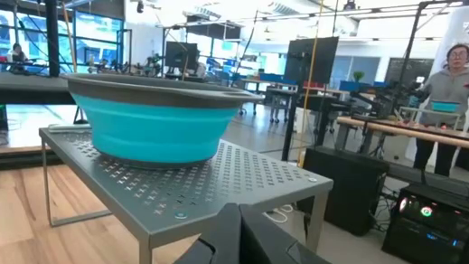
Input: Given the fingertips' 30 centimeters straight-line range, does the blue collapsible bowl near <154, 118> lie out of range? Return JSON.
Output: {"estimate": false}
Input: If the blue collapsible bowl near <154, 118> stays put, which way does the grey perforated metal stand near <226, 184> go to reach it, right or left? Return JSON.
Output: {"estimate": "left"}
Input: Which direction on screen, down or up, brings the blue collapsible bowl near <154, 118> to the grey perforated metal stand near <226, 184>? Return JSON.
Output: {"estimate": "down"}
